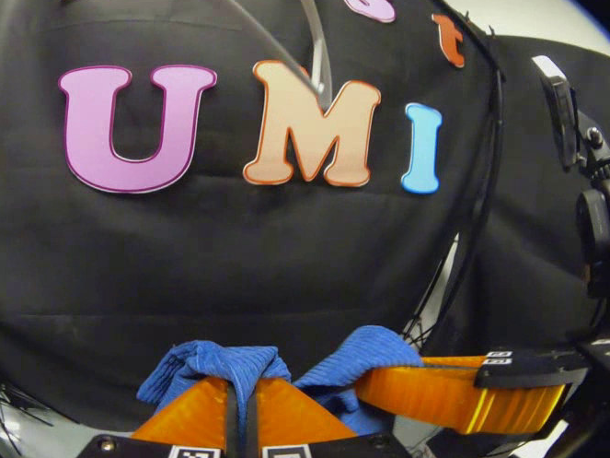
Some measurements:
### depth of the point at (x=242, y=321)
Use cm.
61.3

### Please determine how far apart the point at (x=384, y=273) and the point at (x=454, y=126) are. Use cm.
58.2

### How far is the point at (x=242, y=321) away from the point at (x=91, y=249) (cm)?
36.4

